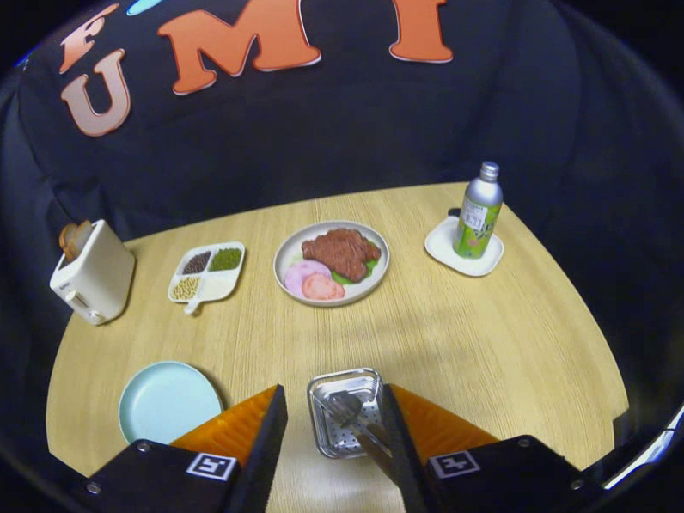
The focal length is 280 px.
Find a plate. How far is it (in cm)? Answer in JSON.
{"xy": [356, 290], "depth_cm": 46.0}
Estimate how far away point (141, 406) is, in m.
0.330
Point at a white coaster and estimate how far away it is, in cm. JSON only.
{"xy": [440, 238], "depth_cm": 51.9}
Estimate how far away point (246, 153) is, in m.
0.644
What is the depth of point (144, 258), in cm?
64.7
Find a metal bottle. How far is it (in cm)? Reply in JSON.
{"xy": [482, 204], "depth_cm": 37.1}
